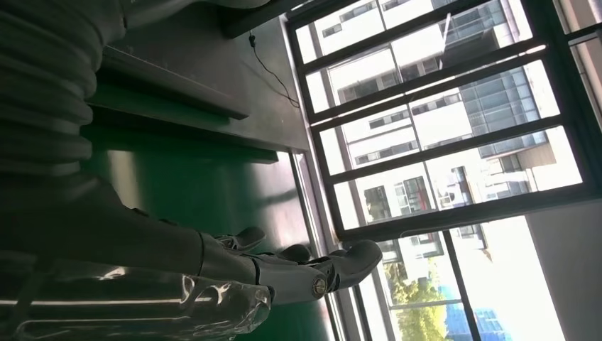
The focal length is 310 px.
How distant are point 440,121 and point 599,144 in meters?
1.060

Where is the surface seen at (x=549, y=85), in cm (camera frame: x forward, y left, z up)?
(230.9, -190.3, 68.0)

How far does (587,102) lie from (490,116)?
1.932ft

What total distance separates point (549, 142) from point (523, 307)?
1.305 metres

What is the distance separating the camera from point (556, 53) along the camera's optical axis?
227.8cm

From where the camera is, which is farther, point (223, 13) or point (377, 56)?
point (377, 56)

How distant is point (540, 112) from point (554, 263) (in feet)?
3.800

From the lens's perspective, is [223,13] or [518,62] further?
[518,62]

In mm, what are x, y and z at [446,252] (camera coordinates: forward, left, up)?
(2650, -1281, -679)

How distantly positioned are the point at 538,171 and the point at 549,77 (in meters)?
0.716

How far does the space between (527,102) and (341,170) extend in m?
1.620

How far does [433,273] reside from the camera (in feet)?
8.857

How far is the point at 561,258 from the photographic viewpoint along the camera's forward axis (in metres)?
2.274

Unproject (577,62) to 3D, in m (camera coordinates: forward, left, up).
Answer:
(2.221, -2.035, 0.819)

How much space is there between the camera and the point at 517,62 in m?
2.410

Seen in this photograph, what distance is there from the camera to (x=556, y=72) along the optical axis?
7.458 feet

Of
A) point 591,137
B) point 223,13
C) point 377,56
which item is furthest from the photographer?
point 377,56

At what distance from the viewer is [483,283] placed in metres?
2.519

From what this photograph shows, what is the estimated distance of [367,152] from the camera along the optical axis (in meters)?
2.965

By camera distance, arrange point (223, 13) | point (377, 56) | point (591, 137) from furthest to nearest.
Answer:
1. point (377, 56)
2. point (591, 137)
3. point (223, 13)

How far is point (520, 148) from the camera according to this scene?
2386 millimetres

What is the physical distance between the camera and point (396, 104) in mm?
2847
